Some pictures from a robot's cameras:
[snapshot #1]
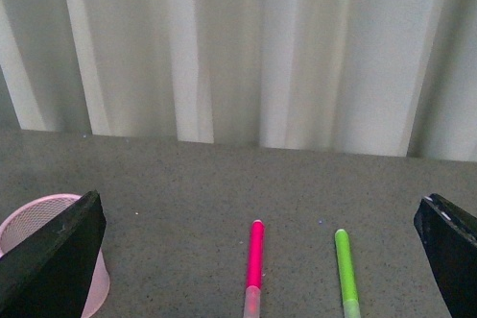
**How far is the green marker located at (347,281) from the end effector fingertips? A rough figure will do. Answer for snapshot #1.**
Around 352 mm.

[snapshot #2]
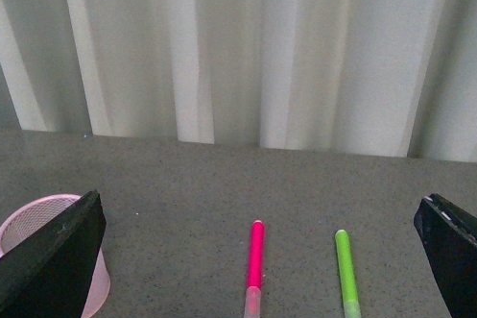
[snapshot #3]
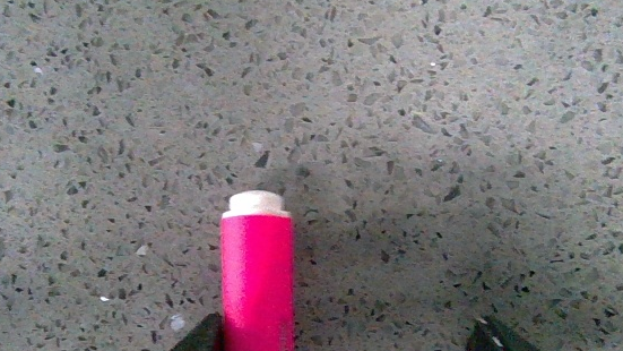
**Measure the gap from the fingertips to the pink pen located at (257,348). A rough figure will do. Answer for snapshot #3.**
Around 20 mm.

